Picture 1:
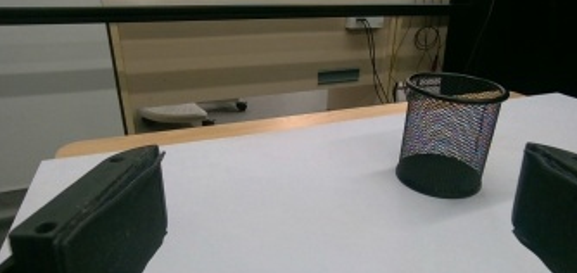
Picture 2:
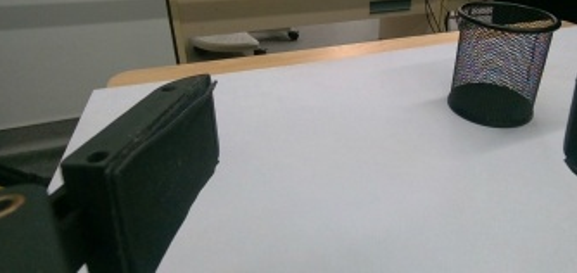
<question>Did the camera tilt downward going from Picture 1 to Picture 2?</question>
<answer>yes</answer>
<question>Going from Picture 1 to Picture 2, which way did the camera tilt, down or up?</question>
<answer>down</answer>
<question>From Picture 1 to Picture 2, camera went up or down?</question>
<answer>down</answer>
